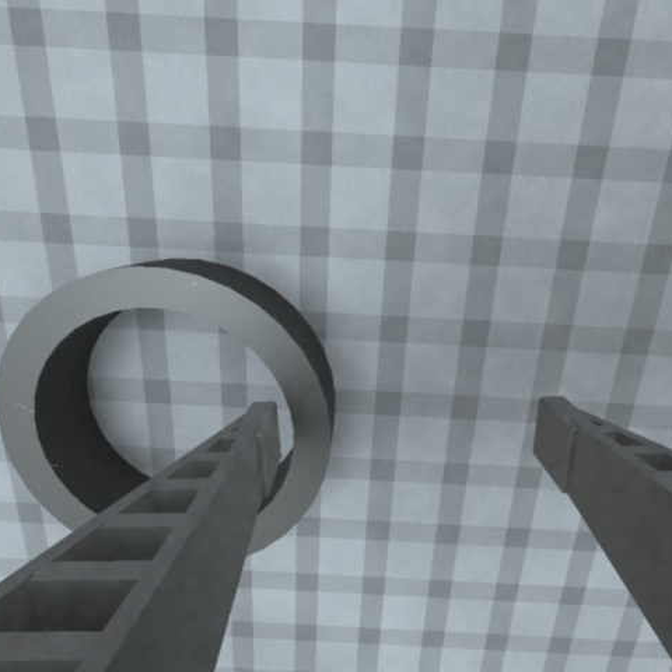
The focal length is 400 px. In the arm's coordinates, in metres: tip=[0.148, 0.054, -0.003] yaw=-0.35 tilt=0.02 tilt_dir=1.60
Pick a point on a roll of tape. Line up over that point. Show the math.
Roll of tape: pixel (69, 427)
Going straight down, the gripper lands at: (398, 389)
Offset right in the picture ≈ -0.109 m
Offset up in the picture ≈ -0.006 m
Picture right, in the arm's axes = (cos(yaw), sin(yaw)) = (cos(-0.35), sin(-0.35)) = (0.939, -0.343)
Picture up, in the arm's axes = (-sin(yaw), cos(yaw)) = (0.343, 0.939)
Move = offset right × picture right + offset up × picture up = -0.109 × (0.939, -0.343) + (-0.006) × (0.343, 0.939) = (-0.104, 0.032) m
New position = tip + move = (0.148, 0.054) + (-0.104, 0.032) = (0.044, 0.086) m
Length of the move = √((-0.104)² + 0.032²) = 0.109 m
Lined up before the move (within 0.02 m)? 0.109 ≥ 0.02, so no
